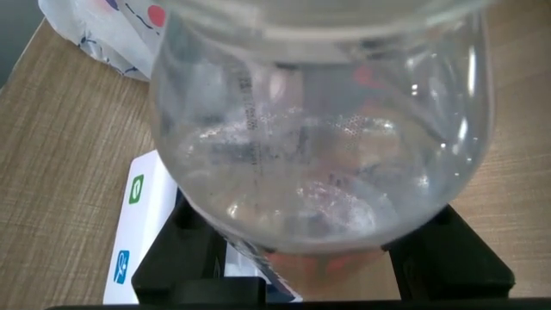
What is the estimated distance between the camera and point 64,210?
172mm

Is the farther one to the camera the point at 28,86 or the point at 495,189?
the point at 495,189

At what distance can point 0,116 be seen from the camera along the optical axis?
0.533ft

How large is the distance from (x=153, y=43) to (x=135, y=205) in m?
0.106

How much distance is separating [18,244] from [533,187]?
49.4cm

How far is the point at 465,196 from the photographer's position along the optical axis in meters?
0.383

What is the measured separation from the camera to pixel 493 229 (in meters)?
0.353

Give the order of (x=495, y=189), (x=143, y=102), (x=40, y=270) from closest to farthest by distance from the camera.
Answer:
(x=40, y=270)
(x=143, y=102)
(x=495, y=189)

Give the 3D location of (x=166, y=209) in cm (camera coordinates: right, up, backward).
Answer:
(-6.2, -3.1, -15.9)

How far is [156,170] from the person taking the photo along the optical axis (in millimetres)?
169

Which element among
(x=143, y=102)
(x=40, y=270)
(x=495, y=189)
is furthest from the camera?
(x=495, y=189)

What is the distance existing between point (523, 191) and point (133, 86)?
17.55 inches

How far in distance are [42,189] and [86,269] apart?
55mm

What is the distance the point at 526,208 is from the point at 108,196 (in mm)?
448

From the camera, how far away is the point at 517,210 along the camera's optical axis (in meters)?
0.347

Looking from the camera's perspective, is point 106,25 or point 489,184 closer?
point 106,25

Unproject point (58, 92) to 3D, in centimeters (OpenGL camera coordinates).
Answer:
(-14.3, 4.1, -18.3)

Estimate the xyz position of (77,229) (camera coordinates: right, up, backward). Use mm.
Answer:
(-124, -47, -174)

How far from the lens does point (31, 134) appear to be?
17.0 cm

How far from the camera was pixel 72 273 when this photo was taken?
16.8 centimetres

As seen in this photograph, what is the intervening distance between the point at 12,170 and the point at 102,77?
8.2cm

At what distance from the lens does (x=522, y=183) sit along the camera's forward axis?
1.141 feet

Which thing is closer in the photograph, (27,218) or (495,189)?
(27,218)
